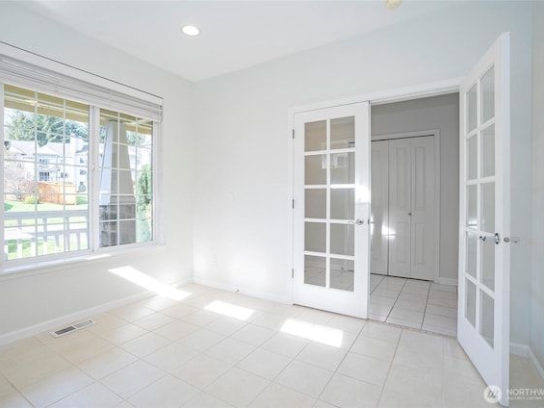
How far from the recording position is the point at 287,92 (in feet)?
10.8

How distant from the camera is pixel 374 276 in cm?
454

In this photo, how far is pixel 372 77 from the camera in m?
2.83

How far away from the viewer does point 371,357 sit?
223 centimetres

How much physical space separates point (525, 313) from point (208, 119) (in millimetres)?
3747

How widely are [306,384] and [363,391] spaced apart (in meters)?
0.35

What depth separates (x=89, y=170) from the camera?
2.96m

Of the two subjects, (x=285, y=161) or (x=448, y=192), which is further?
(x=448, y=192)

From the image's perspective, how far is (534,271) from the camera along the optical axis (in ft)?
7.11

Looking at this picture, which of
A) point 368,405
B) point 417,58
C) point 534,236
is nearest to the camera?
point 368,405

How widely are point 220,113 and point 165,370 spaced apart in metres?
2.93

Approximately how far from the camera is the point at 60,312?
2647 mm

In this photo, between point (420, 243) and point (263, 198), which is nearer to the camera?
point (263, 198)

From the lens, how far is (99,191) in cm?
305

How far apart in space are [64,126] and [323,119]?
2.56m

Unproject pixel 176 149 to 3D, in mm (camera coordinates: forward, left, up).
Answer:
(3789, 1251, 711)

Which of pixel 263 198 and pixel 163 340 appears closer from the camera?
pixel 163 340

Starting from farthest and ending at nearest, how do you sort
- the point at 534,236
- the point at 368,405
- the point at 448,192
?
the point at 448,192 > the point at 534,236 > the point at 368,405

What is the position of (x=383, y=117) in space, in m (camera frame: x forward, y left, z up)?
(4.56, -1.72, 1.33)

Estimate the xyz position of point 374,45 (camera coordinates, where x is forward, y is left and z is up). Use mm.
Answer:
(2805, -966, 1504)

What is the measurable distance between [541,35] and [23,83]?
400 cm

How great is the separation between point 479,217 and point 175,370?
7.85 ft

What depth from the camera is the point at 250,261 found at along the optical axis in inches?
141
